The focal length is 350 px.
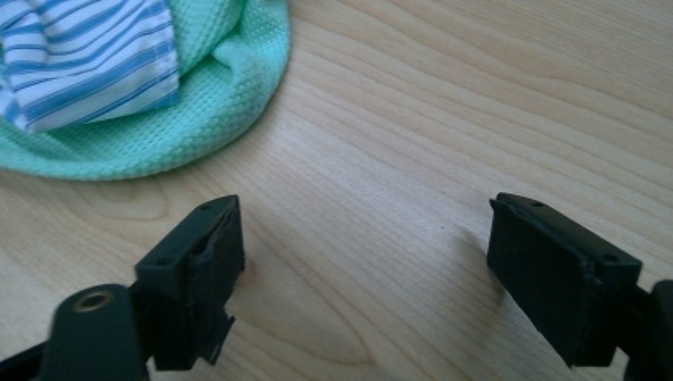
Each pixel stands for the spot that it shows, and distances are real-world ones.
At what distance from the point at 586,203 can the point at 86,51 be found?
0.175 m

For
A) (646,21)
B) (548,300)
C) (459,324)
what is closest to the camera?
(548,300)

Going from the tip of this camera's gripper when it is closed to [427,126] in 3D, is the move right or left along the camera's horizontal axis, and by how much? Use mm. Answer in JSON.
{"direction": "right", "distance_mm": 24}

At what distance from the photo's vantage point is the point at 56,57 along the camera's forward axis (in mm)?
113

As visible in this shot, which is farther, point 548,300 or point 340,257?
point 340,257

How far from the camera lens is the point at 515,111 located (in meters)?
0.128

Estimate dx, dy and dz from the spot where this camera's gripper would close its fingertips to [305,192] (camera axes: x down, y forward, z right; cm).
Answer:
(-0.6, 0.1, -1.9)

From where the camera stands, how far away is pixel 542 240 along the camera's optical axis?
70mm

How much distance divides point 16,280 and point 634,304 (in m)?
0.152

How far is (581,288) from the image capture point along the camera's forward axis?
0.197 ft

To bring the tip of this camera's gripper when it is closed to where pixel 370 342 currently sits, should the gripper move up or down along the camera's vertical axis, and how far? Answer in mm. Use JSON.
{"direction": "down", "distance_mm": 35}

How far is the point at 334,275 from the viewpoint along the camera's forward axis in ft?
0.336

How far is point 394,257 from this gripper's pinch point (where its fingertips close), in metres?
0.018

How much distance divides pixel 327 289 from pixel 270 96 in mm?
71

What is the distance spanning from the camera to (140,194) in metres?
0.114

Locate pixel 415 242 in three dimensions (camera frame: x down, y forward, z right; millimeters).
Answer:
(16, 106, 24)

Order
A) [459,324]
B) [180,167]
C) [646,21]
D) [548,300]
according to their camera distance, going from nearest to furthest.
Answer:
[548,300] < [459,324] < [180,167] < [646,21]

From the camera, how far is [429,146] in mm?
121

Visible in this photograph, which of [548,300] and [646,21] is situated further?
[646,21]

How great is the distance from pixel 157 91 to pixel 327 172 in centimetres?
6.5

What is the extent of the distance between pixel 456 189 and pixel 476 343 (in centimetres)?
4.7

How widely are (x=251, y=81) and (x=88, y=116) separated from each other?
54mm

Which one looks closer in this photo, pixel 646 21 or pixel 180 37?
pixel 180 37

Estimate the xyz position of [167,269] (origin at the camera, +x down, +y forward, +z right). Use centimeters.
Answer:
(1.3, 5.8, -2.9)

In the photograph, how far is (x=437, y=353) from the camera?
0.093 meters

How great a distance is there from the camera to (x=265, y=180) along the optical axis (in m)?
0.116

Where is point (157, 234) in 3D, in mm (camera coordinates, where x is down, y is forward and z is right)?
(14, 108, -56)
